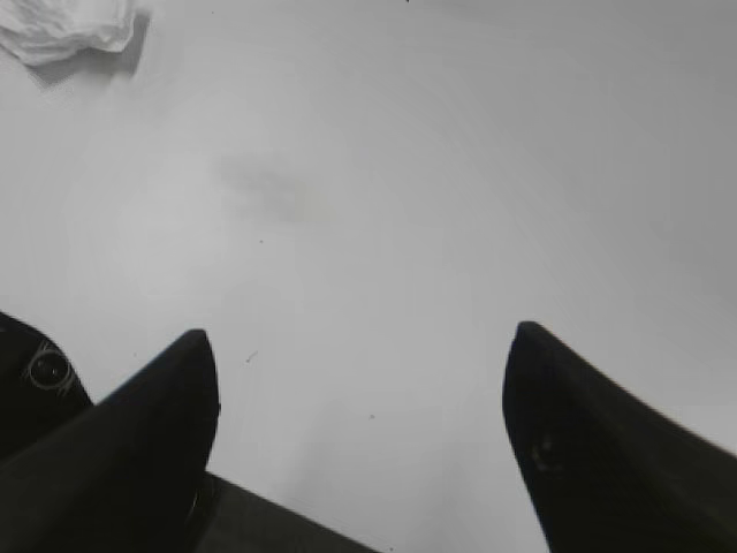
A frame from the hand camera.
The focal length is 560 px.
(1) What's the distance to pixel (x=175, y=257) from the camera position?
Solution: Approx. 28.7 centimetres.
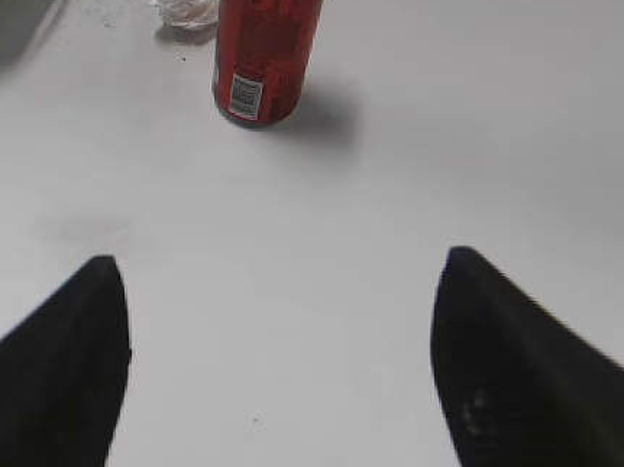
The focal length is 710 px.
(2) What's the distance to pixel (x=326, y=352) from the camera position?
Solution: Approx. 37.2 centimetres.
